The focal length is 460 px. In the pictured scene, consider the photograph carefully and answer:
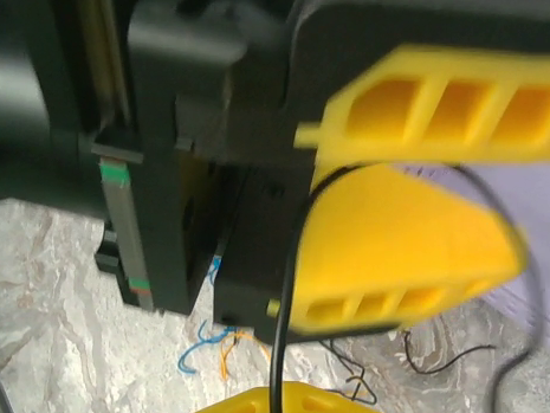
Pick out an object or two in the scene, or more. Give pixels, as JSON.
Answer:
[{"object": "thin black cable", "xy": [289, 291]}]

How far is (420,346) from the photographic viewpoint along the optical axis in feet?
1.12

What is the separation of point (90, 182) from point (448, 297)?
0.280 feet

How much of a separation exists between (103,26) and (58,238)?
50.4 cm

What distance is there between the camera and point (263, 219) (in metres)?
0.11

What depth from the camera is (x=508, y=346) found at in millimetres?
325

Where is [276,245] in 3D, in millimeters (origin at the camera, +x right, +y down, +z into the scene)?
(0, 9, 109)

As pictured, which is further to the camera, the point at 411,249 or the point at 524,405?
the point at 524,405

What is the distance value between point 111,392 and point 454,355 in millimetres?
284

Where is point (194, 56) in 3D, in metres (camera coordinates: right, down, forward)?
(-0.010, -0.018, 0.057)

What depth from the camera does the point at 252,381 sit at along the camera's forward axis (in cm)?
36.3

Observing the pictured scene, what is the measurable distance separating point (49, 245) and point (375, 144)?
1.710ft

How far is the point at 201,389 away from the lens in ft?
1.21

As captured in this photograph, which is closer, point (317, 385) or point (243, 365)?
point (317, 385)

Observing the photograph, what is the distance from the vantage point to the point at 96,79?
0.227 ft

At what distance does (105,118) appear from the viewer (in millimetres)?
73

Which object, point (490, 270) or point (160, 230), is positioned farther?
point (490, 270)

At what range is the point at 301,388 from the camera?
0.282 feet
